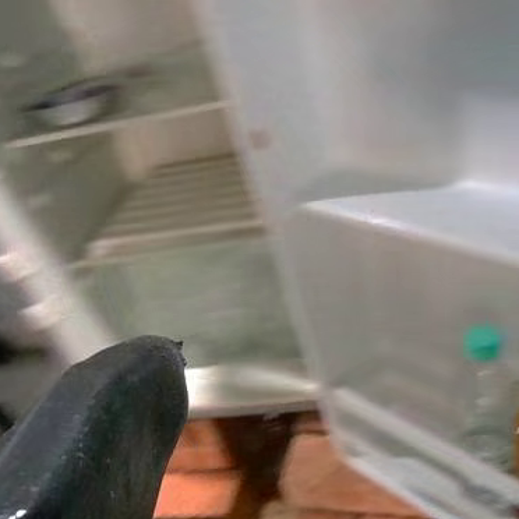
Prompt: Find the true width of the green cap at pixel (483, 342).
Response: approx. 3.0 cm

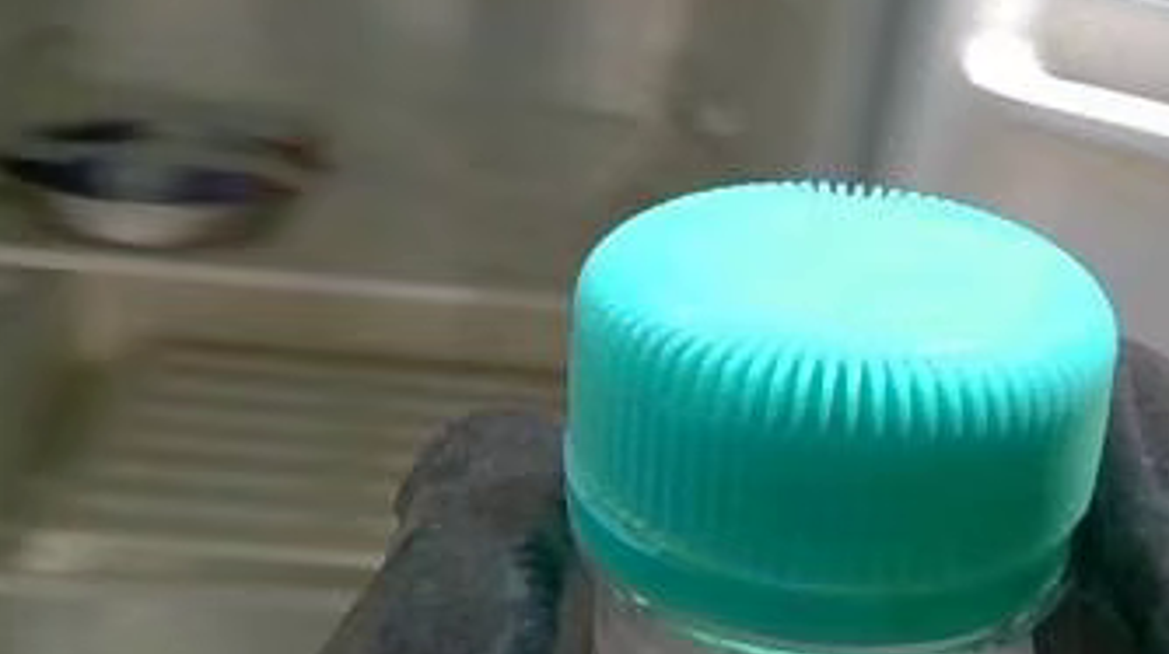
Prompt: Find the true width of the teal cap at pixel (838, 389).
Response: approx. 2.8 cm

